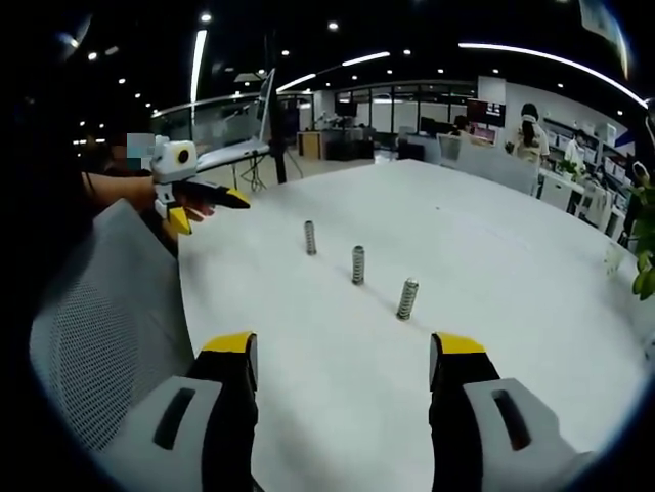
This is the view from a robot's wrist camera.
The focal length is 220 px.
Operator: depth from camera for the spot at <346, 111>
Robot: 4.95 meters
Operator: Which one is closer up, the spot at <346, 262> or the spot at <273, 129>?
Robot: The spot at <346, 262>
Operator: i need the depth for the spot at <428, 259>
Robot: 0.34 meters
Operator: Let me know the depth of the spot at <309, 127>.
Robot: 5.56 meters
Operator: From where this photo was taken, how far away is the spot at <289, 138>?
Robot: 5.74 meters
Operator: is the spot at <313, 95> closer than 6.9 meters to the camera
Reply YES or NO.
Robot: YES
Operator: need distance the spot at <346, 262> to the spot at <289, 138>
Robot: 6.35 meters
